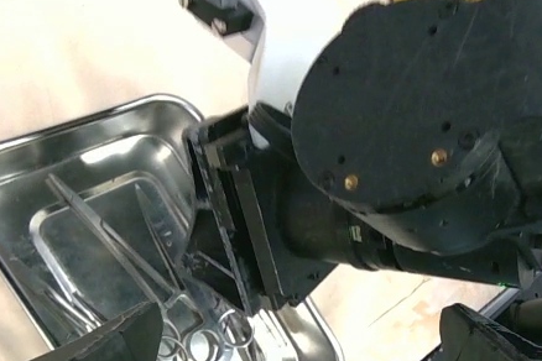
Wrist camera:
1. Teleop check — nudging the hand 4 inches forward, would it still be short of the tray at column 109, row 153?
yes
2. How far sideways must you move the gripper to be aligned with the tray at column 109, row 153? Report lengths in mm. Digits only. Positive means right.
-134
